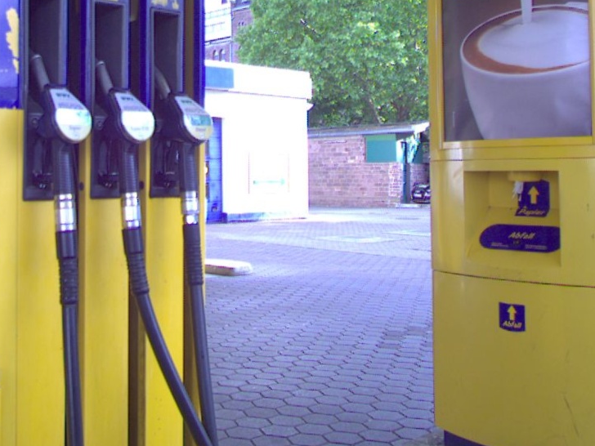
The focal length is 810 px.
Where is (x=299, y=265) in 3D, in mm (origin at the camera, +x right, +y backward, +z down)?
(-5, -12899, 614)

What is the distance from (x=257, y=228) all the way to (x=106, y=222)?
1140 centimetres

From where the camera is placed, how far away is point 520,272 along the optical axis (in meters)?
13.3

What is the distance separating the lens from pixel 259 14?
145ft

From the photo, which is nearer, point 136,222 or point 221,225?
point 136,222

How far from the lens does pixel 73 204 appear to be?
19424 mm

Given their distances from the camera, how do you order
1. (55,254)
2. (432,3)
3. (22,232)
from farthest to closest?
(22,232)
(55,254)
(432,3)

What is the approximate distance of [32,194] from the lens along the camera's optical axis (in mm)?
19793

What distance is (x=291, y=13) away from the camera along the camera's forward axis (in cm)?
3979

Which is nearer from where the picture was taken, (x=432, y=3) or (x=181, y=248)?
(x=432, y=3)

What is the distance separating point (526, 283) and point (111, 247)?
5.56 metres

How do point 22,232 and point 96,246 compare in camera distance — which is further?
point 22,232

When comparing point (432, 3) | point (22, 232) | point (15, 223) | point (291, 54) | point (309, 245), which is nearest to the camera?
point (432, 3)

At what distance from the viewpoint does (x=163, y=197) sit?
10.9m

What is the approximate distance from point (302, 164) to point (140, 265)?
15821 millimetres

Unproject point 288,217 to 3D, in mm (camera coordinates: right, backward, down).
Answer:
(-351, -25347, -160)

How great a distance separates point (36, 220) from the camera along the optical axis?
20.0 m

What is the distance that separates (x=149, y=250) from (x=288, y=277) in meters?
1.88

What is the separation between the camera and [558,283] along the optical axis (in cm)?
1200

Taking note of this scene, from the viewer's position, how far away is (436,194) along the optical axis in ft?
13.1

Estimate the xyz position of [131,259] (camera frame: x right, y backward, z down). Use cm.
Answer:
(-213, -1031, 47)

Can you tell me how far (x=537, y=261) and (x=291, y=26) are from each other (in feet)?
85.9

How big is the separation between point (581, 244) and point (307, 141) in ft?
31.6
